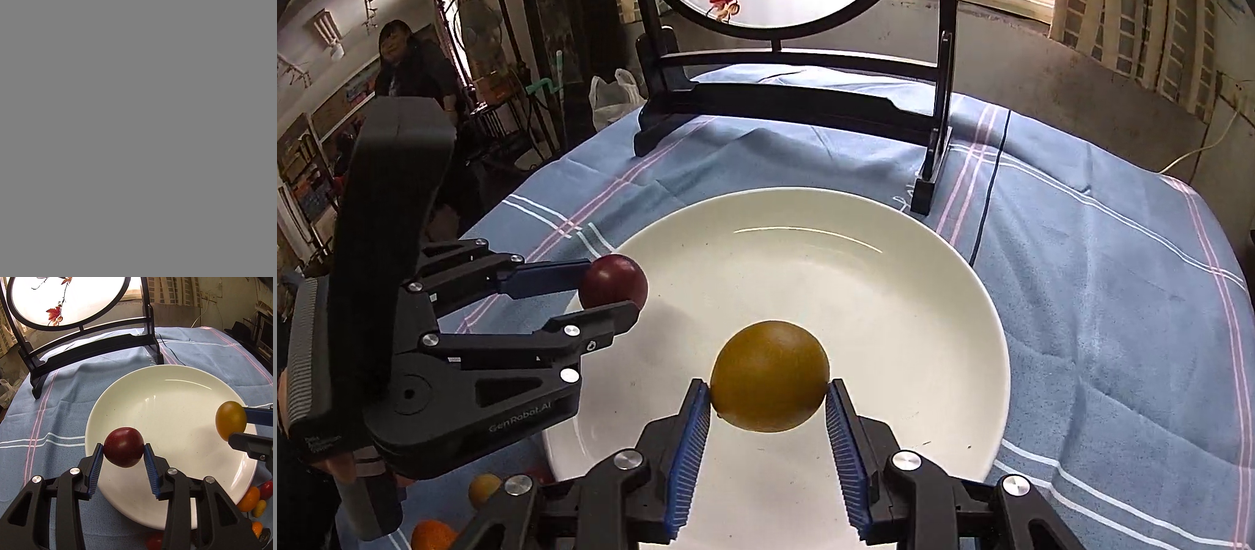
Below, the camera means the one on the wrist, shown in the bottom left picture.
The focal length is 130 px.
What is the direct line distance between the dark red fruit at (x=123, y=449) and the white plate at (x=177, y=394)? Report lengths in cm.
approx 15.6 centimeters
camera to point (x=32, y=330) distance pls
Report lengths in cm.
Around 61.6 centimeters.
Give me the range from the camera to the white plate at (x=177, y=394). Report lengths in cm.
22.0 centimeters from the camera.
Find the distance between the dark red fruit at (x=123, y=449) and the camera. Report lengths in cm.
Roughly 10.5 centimeters.
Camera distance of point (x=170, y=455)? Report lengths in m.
About 0.158 meters.
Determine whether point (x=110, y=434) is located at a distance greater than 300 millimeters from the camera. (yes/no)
No.
